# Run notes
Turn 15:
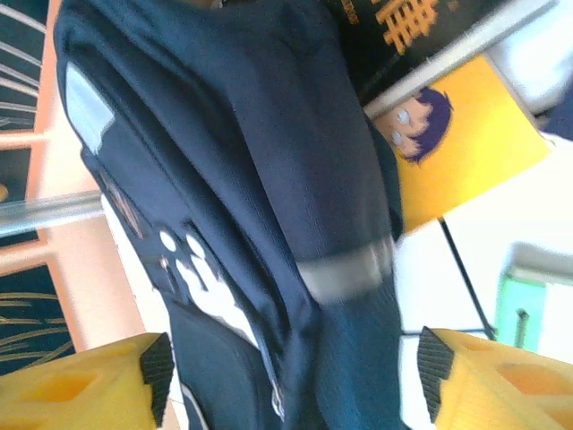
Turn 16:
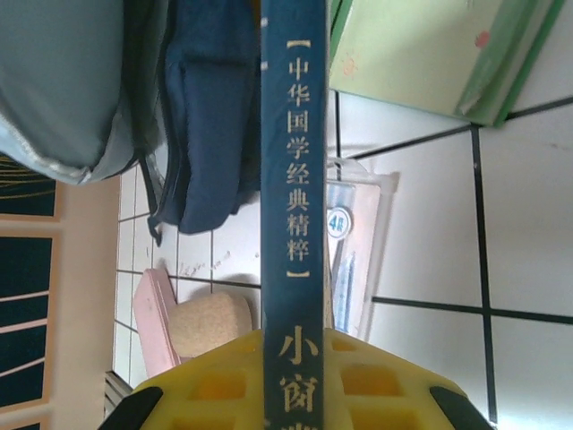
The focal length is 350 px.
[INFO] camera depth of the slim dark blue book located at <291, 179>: 2.0 in.
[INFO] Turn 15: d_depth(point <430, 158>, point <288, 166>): 2.1 in.
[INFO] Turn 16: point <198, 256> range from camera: 17.5 in.
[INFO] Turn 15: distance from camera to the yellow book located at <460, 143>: 6.8 in.
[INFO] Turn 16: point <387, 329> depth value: 9.0 in.
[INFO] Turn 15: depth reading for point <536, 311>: 6.5 in.
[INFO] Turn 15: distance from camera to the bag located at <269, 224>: 5.6 in.
